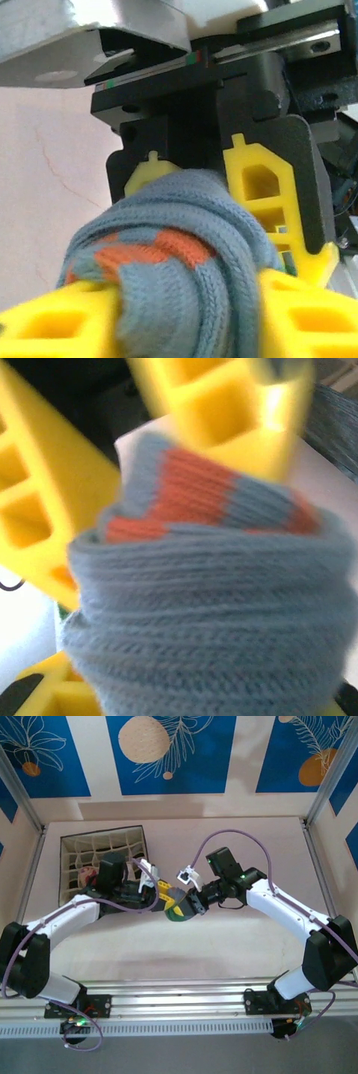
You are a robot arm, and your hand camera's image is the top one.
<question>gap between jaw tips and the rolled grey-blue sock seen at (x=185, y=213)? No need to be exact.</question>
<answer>About 0.03 m.</answer>
